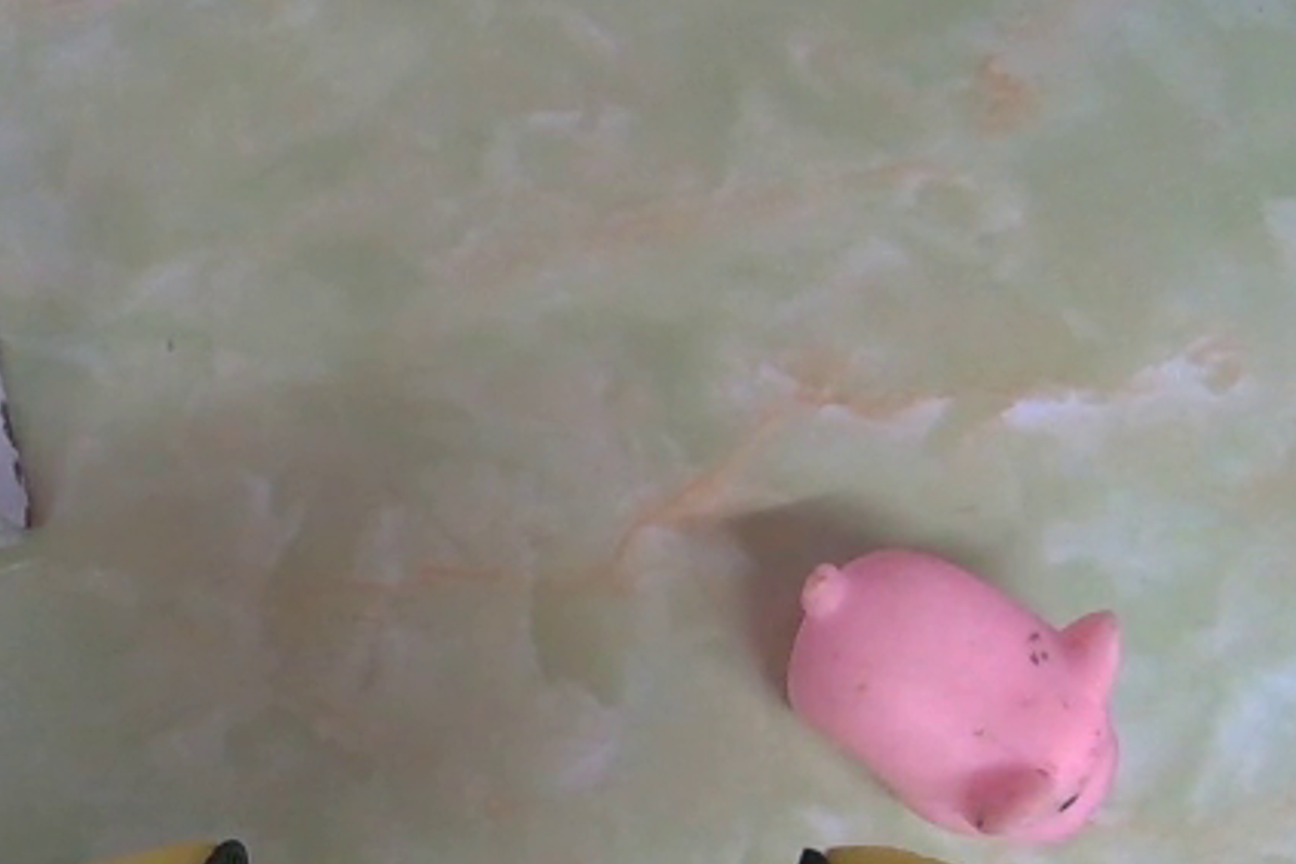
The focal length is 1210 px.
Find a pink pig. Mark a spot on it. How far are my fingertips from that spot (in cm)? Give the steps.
Where the fingertips would meet: pixel (525, 829), depth ≈ 9.5 cm
Pink pig: pixel (972, 706), depth ≈ 15.3 cm
Ahead = object depth - fingertip depth = 15.3 - 9.5 = 5.8 cm
Right of the fingertips ≈ 5.8 cm
Down from the fingertips ≈ 0.3 cm
Total distance = √(ahead² + right² + down²) = √(5.8² + 5.8² + 0.3²) = 8.2 cm
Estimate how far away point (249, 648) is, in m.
0.17
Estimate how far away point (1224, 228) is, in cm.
20.1
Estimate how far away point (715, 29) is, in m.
0.21
